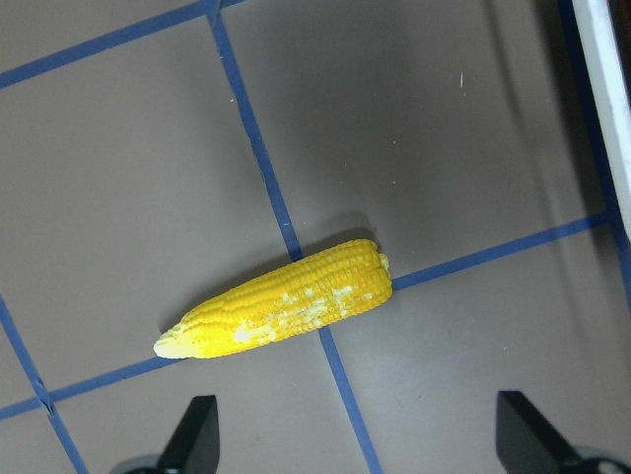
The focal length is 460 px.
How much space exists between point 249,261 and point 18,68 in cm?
21.7

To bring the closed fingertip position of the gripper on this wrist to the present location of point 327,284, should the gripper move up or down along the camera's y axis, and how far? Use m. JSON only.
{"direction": "up", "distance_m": 0.026}

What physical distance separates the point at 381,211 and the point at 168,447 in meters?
0.260

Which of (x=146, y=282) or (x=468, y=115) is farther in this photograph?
(x=146, y=282)

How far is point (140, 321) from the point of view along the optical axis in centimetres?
36.5

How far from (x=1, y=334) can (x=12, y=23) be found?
23.7cm

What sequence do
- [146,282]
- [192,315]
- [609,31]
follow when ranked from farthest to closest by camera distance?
[146,282]
[192,315]
[609,31]

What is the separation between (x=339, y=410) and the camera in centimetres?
37.9

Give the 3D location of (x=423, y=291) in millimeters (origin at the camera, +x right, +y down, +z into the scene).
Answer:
(83, 42, 360)

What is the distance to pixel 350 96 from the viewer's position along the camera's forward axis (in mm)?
333

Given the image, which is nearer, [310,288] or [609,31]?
[609,31]

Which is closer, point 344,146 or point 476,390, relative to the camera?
point 344,146

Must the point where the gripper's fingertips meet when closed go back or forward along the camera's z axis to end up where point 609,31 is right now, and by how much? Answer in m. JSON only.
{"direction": "forward", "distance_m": 0.025}

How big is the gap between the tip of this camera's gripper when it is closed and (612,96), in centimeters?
16.5

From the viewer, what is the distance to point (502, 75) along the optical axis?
330mm

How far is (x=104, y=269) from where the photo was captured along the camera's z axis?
0.357 meters

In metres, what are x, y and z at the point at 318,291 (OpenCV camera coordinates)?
(0.001, 0.036, 0.312)

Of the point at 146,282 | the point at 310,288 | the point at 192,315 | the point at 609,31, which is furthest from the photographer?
the point at 146,282

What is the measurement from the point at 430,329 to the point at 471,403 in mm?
74

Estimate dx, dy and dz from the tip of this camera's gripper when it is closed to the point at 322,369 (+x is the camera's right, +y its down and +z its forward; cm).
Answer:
(-0.9, 4.9, 21.2)

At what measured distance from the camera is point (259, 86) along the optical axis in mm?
331

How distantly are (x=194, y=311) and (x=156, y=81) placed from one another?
0.169 metres

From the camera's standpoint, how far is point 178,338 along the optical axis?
0.331 m

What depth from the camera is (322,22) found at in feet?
1.061

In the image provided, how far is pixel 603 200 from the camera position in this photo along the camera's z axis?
1.139ft

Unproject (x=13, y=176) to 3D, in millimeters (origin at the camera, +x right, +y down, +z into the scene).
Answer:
(-229, -47, 343)

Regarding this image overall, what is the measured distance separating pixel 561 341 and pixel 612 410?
0.079 metres
